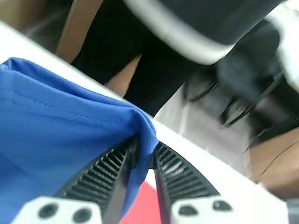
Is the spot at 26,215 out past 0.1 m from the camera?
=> nope
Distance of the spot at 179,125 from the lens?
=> The spot at 179,125 has a depth from the camera of 1.52 m.
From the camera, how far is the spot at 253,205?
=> In this image, the depth of the spot at 253,205 is roughly 0.43 m.
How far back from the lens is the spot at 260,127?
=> The distance from the camera to the spot at 260,127 is 2.02 m.
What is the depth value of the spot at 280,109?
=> From the lens, the spot at 280,109 is about 1.85 m away.
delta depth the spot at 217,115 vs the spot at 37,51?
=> The spot at 217,115 is farther from the camera than the spot at 37,51 by 1.50 m.
